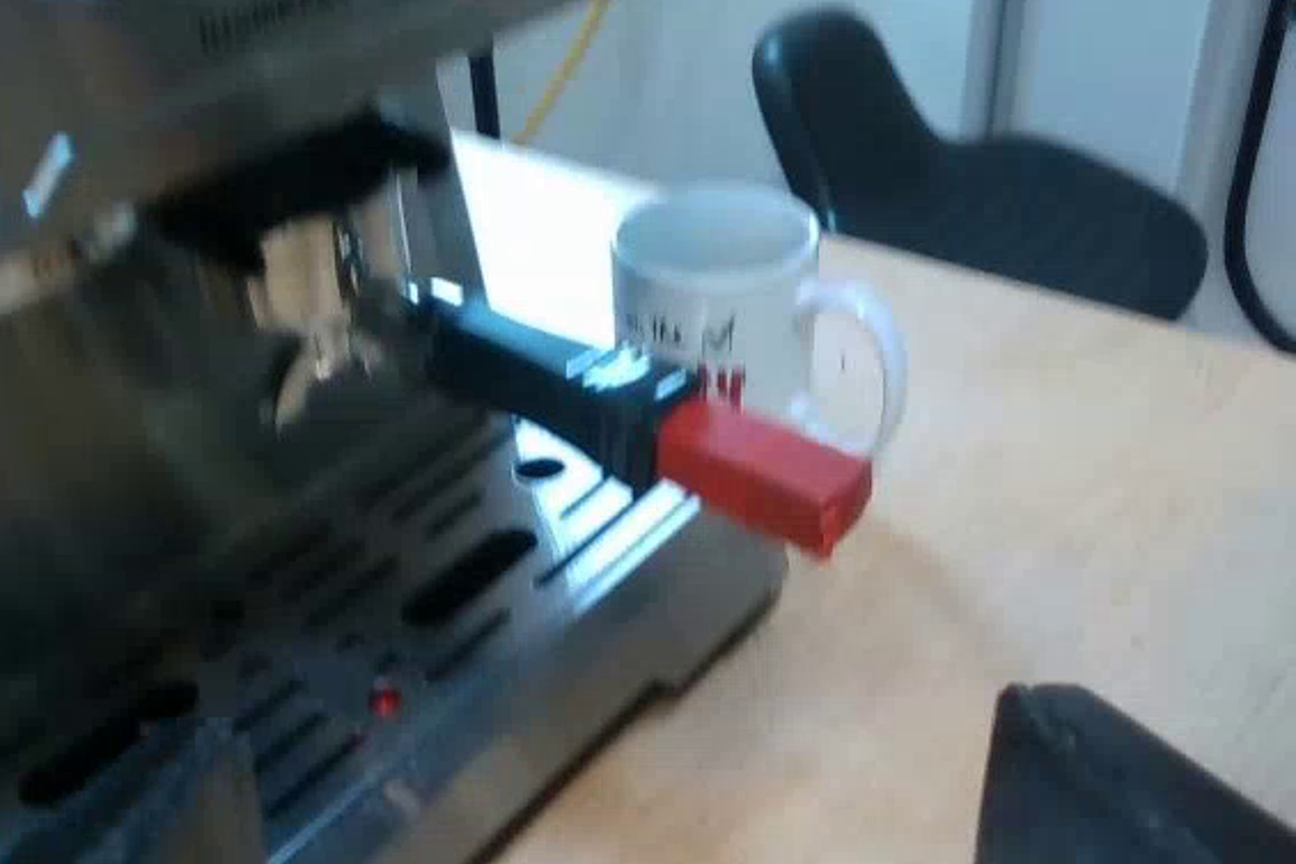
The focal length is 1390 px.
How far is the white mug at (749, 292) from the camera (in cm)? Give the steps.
Physical size ~ 12.5 cm
Opposite edges: (621, 229), (904, 370)
Apparent size = sqrt((904 - 621)**2 + (370 - 229)**2) = 316 px
Distance from the camera = focal length * physical size / apparent size = 1390 * 12.5 / 316 = 55.0 cm
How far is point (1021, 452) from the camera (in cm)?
57.6
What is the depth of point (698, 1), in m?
1.532
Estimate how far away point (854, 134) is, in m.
1.175
